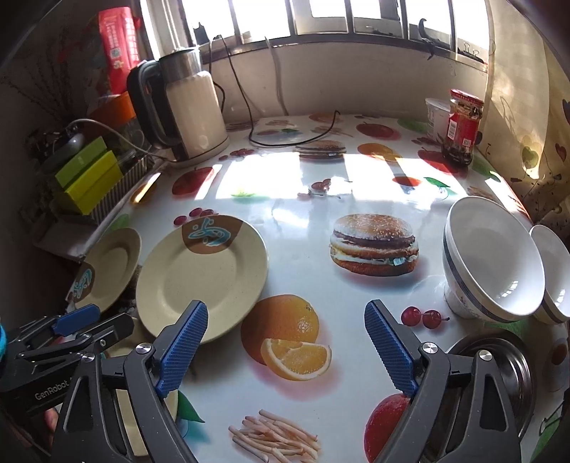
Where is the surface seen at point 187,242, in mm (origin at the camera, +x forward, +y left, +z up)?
(234, 111, 0)

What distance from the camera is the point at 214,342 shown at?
6.62 inches

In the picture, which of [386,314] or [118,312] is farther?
[118,312]

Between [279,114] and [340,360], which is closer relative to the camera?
[340,360]

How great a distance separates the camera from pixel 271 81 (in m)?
0.449

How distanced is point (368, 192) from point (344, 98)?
0.357m

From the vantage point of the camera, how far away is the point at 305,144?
0.373m

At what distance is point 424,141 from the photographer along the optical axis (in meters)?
0.350

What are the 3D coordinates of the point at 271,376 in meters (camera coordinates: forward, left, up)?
(0.145, 0.010, -0.103)

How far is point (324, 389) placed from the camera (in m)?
0.133

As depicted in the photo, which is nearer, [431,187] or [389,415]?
[389,415]

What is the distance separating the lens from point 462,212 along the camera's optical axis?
13.4cm

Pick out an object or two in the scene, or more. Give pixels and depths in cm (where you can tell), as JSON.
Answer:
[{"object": "steel dish", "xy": [513, 360]}, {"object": "kettle", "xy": [192, 114], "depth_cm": 32.9}, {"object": "jar", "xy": [463, 125]}, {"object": "table", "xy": [285, 178], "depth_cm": 30.5}]

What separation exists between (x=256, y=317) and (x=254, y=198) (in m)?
0.163

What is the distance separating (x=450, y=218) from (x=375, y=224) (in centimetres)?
10.0

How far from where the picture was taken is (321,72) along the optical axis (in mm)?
413

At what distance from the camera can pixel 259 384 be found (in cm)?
14.2

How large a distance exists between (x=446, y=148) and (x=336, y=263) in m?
0.317
